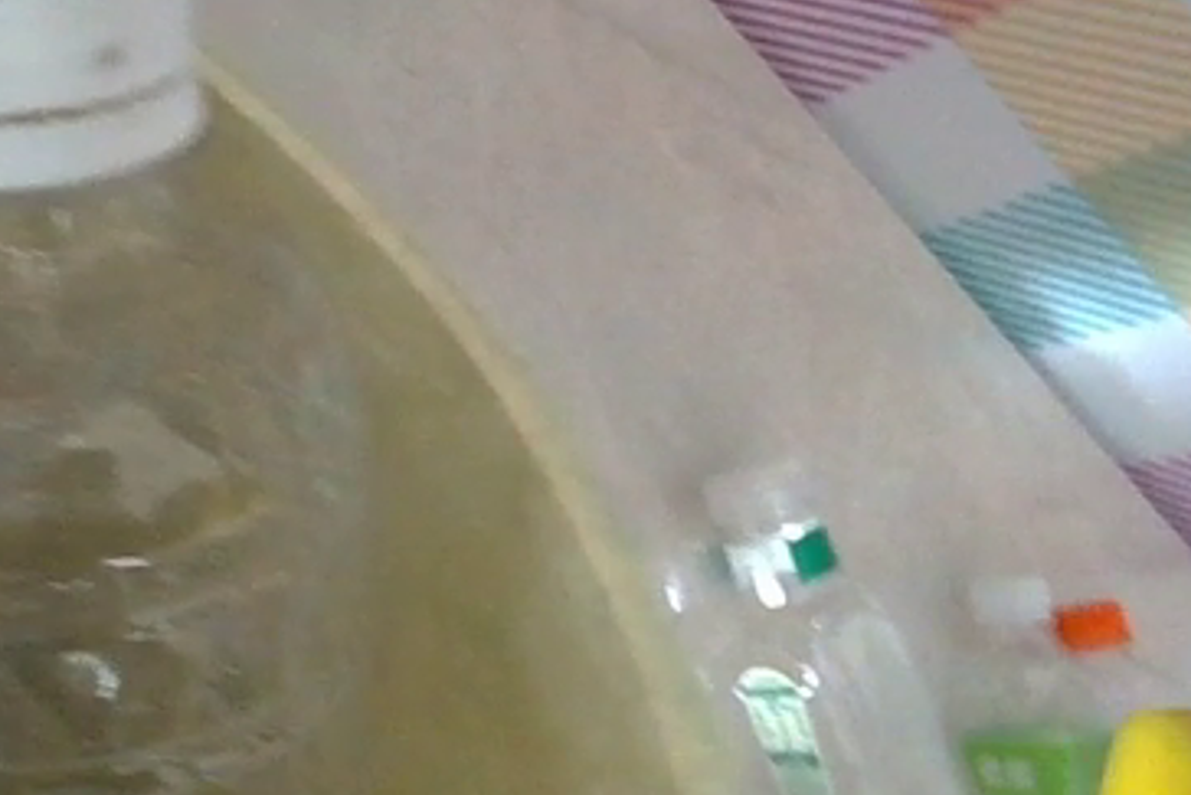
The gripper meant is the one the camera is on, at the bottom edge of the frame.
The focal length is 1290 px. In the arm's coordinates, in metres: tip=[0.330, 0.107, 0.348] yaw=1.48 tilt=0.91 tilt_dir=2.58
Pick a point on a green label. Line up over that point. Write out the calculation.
Green label: at (777, 701)
Where the gripper would land: (204, 766)
Gap right in the picture ≈ 0.314 m
Gap up in the picture ≈ 0.012 m
Picture right, in the arm's axes = (cos(yaw), sin(yaw)) = (cos(1.48), sin(1.48)) = (0.091, 0.996)
Picture up, in the arm's axes = (-sin(yaw), cos(yaw)) = (-0.996, 0.091)
Move = gap right × picture right + gap up × picture up = 0.314 × (0.091, 0.996) + 0.012 × (-0.996, 0.091) = (0.017, 0.314) m
New position = tip + move = (0.330, 0.107) + (0.017, 0.314) = (0.347, 0.421) m
Distance to move = √(0.017² + 0.314²) = 0.314 m
Lined up already (within 0.02 m)? 0.314 ≥ 0.02, so no
